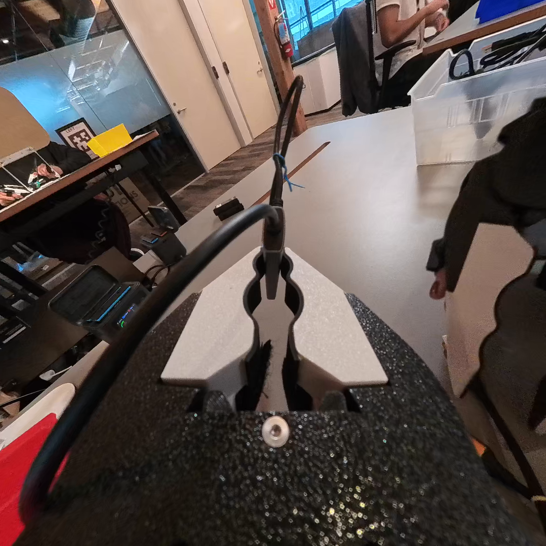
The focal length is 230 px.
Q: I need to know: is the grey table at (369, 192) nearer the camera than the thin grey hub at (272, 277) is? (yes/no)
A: No.
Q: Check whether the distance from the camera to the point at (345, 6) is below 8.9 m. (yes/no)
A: Yes.
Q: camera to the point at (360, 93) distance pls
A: The point at (360, 93) appears at a camera distance of 1729 mm.
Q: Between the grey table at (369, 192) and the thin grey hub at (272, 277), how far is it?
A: The estimated distance from the grey table at (369, 192) to the thin grey hub at (272, 277) is 302 mm.
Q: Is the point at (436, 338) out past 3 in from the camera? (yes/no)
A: Yes.
